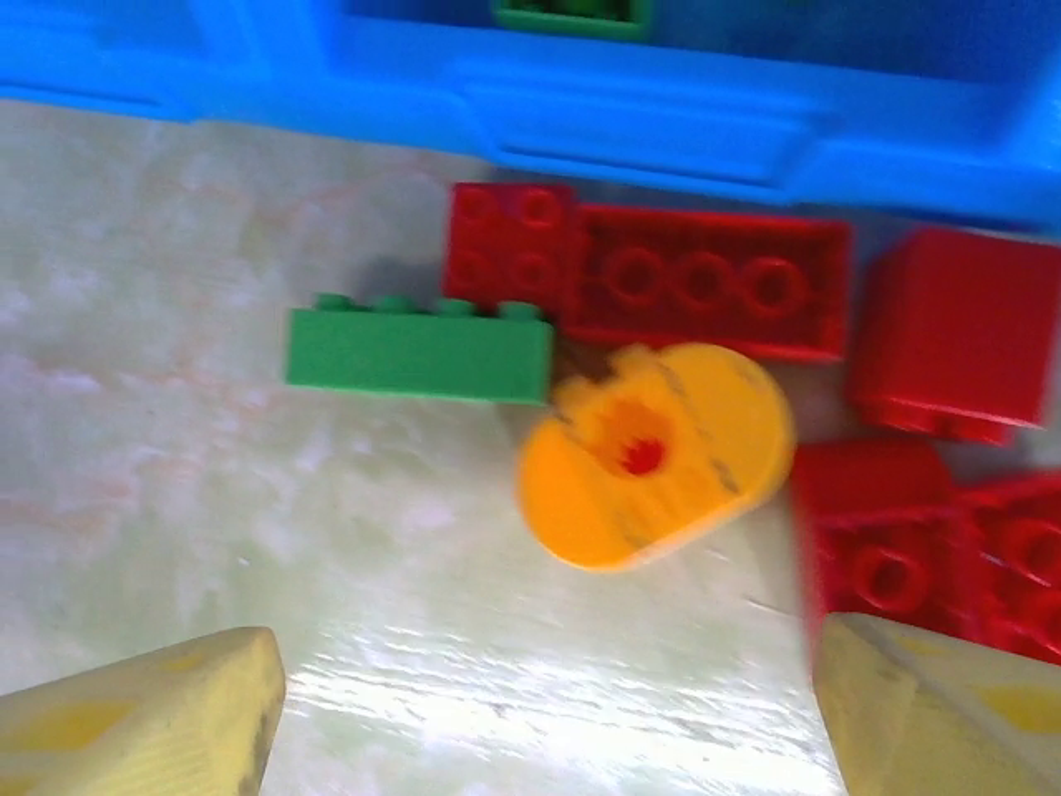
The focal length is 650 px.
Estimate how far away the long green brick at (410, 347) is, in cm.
16.1
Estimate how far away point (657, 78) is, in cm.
12.2
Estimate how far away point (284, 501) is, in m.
0.19
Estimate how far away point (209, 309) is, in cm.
19.4
